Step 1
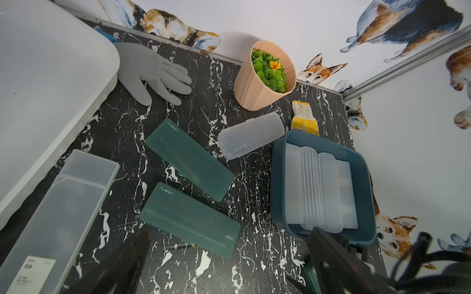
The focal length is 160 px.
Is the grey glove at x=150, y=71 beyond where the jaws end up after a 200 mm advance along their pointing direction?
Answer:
yes
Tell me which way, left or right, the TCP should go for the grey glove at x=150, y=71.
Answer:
left
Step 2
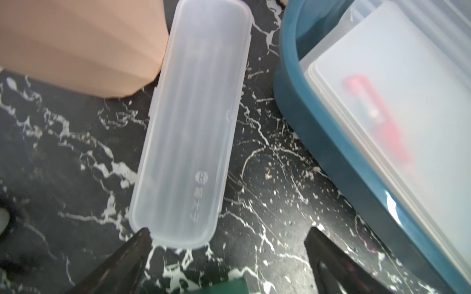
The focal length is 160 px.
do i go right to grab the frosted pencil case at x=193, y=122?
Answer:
no
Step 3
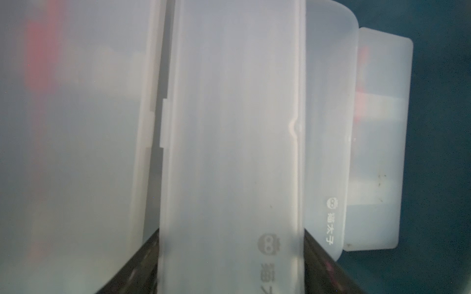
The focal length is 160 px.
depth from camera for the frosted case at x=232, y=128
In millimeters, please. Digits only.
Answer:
82
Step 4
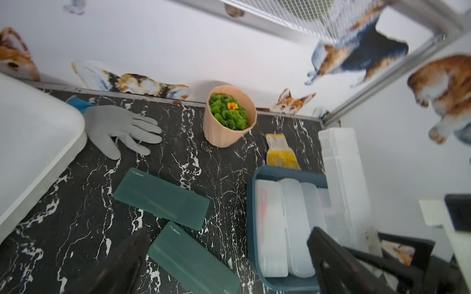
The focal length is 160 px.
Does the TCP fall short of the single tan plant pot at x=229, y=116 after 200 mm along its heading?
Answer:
yes
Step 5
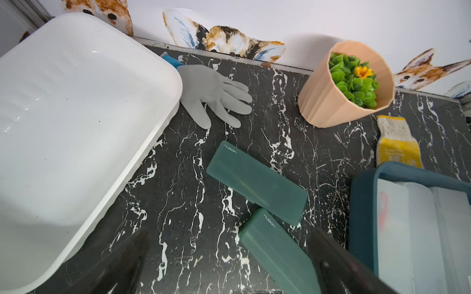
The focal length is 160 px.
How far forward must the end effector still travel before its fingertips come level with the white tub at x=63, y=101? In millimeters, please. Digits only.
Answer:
242
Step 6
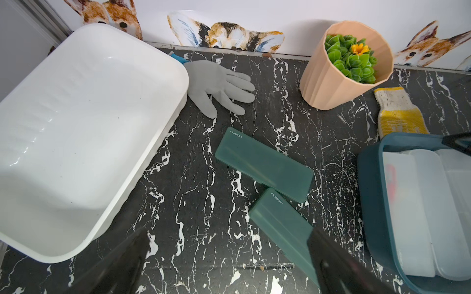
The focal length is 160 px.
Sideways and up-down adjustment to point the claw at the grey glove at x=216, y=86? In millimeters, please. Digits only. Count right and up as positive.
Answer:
-30, +30
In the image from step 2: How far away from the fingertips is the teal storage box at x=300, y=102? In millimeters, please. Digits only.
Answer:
81
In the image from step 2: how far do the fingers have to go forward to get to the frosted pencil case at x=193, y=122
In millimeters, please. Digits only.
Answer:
84
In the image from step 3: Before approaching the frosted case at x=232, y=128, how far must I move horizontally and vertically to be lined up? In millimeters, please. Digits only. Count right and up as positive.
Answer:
+1, +57
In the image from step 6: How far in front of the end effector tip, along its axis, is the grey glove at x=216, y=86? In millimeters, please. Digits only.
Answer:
314
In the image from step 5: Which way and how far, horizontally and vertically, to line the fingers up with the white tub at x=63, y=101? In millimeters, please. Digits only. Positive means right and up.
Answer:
-308, +15
